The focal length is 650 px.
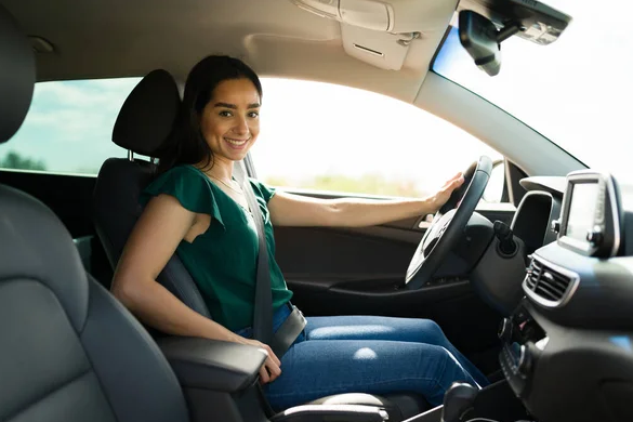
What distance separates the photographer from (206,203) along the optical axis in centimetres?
170

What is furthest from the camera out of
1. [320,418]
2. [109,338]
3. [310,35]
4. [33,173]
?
[33,173]

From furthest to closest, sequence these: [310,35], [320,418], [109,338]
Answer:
[310,35] → [320,418] → [109,338]

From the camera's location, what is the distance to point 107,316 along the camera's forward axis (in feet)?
4.20

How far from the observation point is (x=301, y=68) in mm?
2462

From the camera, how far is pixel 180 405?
140 centimetres

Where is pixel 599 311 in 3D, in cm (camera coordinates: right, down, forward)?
(55, 19, 125)

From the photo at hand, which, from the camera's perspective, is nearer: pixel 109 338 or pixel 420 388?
pixel 109 338

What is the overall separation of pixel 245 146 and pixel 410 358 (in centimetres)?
78

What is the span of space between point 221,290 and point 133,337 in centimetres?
47

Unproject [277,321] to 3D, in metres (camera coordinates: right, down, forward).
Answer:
(-0.11, 0.32, 1.90)

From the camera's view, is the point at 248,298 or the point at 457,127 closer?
the point at 248,298

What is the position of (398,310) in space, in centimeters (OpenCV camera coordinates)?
(34, 41, 265)

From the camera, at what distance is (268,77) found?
2.54 m

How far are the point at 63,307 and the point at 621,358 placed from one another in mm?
1042

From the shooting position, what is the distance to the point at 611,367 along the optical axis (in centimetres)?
123

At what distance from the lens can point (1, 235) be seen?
3.65ft

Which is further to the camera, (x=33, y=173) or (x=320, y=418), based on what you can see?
(x=33, y=173)

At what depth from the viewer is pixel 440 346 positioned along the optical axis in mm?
1869

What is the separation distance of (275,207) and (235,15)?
649mm

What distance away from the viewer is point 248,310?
1793mm

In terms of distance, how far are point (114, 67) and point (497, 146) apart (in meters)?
1.49

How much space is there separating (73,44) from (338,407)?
5.55 ft
